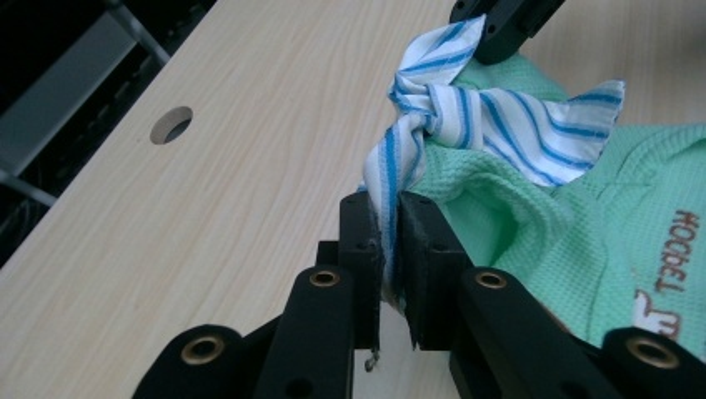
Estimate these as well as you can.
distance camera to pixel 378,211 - 4 in.
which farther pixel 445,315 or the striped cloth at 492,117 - The striped cloth at 492,117.
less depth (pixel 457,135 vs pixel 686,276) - Pixel 457,135.
